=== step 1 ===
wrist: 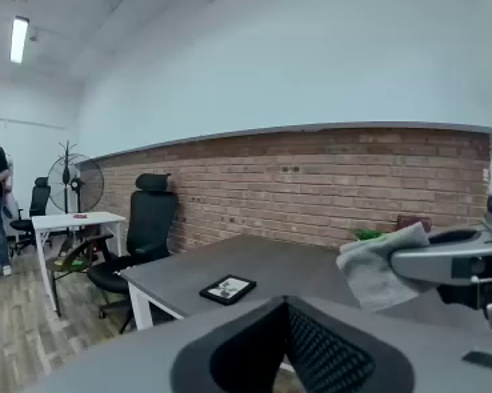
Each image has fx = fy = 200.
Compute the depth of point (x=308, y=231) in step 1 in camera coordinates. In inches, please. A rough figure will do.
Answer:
about 44 inches
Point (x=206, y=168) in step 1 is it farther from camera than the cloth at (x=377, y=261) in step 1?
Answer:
yes
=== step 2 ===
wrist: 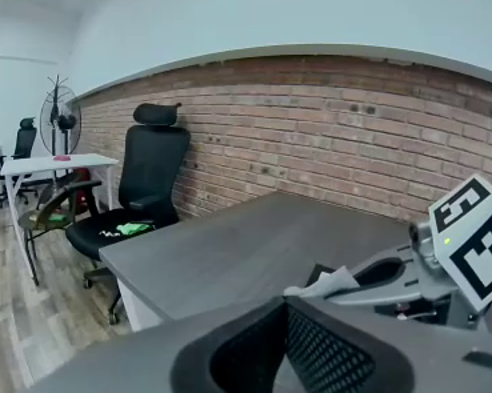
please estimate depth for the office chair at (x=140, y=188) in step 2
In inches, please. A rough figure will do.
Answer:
about 51 inches
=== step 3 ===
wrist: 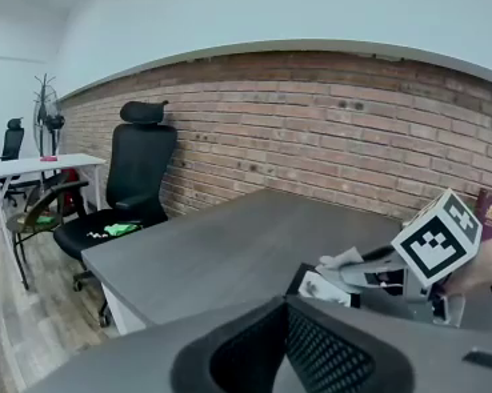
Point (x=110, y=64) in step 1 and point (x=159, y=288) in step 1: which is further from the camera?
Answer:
point (x=110, y=64) in step 1
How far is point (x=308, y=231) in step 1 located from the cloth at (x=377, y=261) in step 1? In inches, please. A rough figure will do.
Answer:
about 39 inches
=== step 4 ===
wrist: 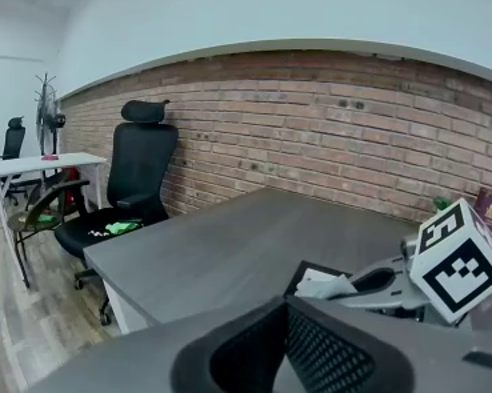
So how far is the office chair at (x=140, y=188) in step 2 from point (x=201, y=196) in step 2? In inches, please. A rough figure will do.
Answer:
about 16 inches
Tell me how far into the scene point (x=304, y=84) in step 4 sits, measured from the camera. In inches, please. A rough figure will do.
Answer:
about 33 inches
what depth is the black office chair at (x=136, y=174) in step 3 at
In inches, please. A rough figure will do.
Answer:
about 49 inches
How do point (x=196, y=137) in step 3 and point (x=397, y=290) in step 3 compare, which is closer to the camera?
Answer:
point (x=397, y=290) in step 3
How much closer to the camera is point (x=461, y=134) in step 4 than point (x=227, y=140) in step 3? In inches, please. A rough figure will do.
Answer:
23 inches
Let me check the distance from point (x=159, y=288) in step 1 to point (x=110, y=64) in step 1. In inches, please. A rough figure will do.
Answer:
about 149 inches
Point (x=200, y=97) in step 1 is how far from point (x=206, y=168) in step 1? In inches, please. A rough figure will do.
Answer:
about 21 inches
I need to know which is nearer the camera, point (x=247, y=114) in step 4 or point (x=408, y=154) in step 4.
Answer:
point (x=408, y=154) in step 4
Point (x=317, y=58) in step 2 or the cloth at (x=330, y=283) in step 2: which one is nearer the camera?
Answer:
the cloth at (x=330, y=283) in step 2
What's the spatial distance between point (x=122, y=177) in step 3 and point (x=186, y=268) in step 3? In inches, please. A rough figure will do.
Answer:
about 47 inches
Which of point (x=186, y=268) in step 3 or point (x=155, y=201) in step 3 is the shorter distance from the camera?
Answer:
point (x=186, y=268) in step 3
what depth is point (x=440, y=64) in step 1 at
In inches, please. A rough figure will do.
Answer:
about 23 inches
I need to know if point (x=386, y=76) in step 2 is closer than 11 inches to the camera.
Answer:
no
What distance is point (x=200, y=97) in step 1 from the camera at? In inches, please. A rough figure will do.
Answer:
about 56 inches
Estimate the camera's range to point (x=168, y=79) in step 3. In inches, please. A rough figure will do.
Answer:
about 50 inches
